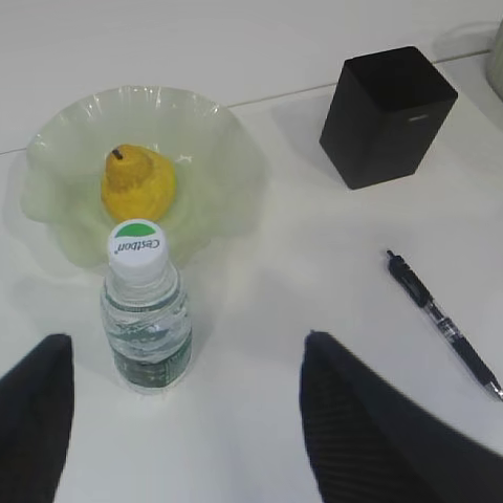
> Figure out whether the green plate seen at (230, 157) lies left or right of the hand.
right
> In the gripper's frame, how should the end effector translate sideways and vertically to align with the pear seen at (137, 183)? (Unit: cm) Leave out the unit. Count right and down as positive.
[-3.9, 4.5]
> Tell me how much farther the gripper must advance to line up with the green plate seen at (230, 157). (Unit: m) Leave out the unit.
0.382
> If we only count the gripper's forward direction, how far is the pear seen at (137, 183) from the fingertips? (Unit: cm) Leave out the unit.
32.4
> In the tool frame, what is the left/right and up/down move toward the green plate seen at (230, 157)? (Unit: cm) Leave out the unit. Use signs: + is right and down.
[4.5, 3.6]
